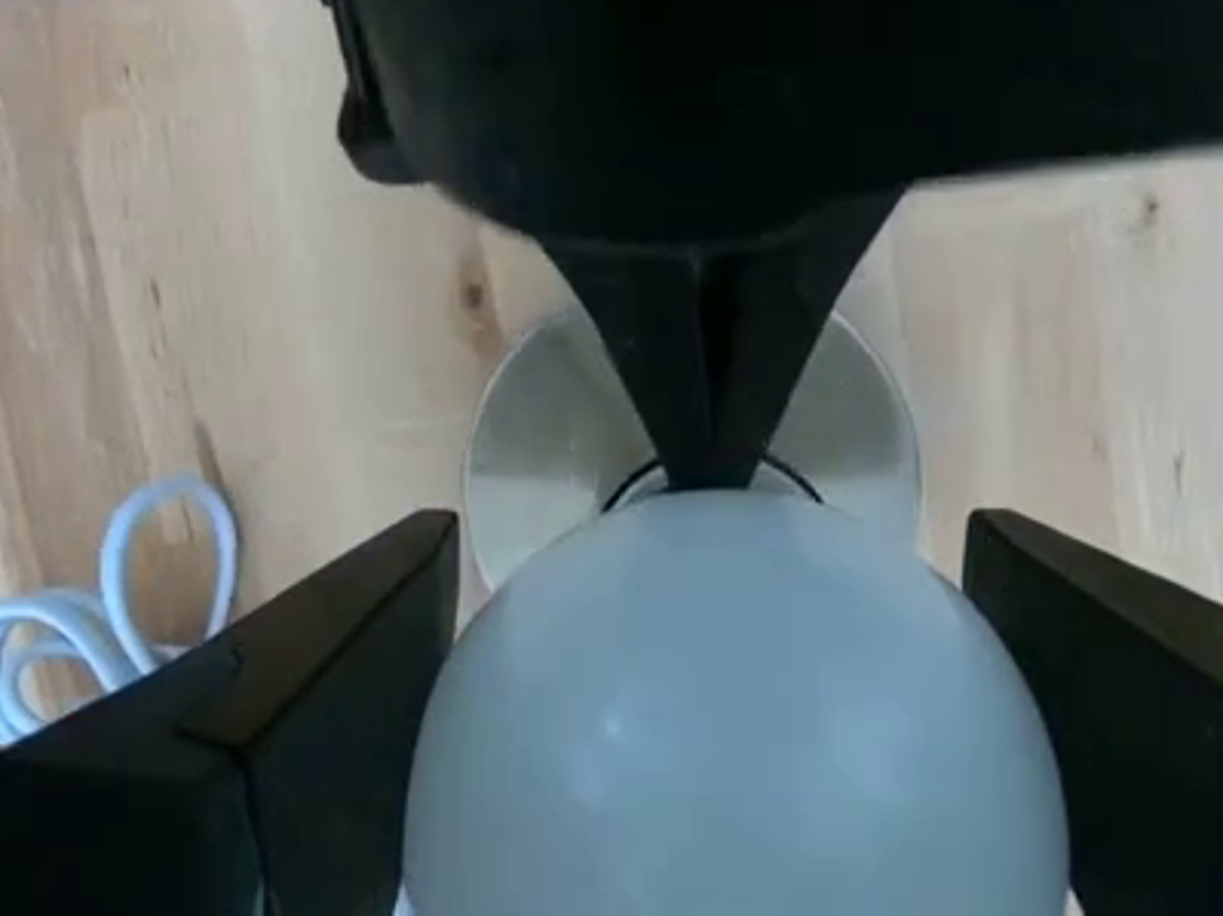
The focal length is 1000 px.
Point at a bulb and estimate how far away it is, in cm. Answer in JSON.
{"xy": [737, 736], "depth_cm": 7.3}
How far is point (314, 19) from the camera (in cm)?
21.8
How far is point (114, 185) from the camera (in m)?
0.224
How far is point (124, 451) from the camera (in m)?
0.232
